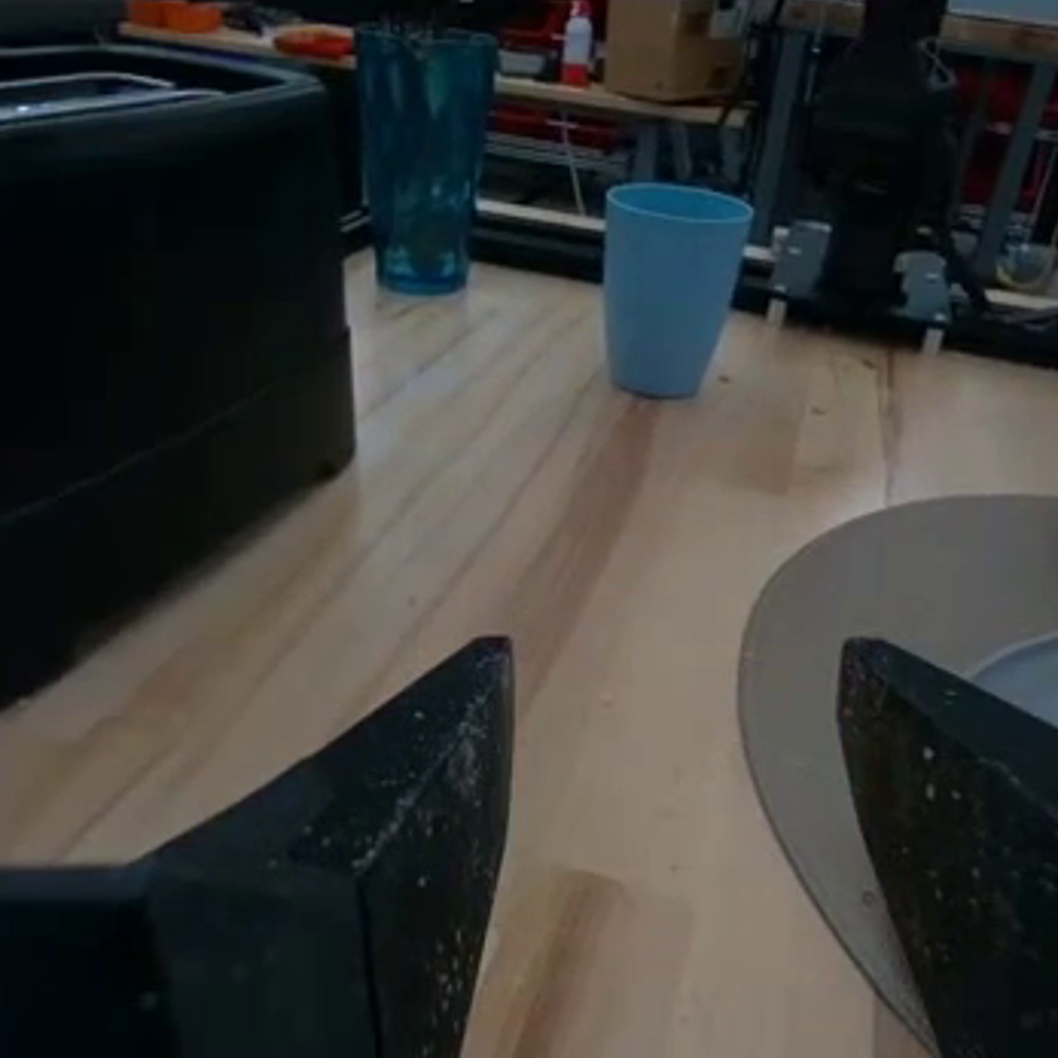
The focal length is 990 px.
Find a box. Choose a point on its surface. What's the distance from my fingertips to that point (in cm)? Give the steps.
Where the fingertips would meet: pixel (693, 692), depth ≈ 11.0 cm
Box: pixel (672, 65), depth ≈ 229.1 cm
Forward = object depth − fingertip depth = 229.1 − 11.0 = 218.1 cm
Right of the fingertips ≈ 15.3 cm
Down from the fingertips ≈ -107.6 cm
Distance = √(forward² + right² + down²) = √(218.1² + 15.3² + (-107.6)²) = 243.7 cm
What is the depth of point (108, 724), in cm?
29.2
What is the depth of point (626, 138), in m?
3.076
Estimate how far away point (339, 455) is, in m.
0.439
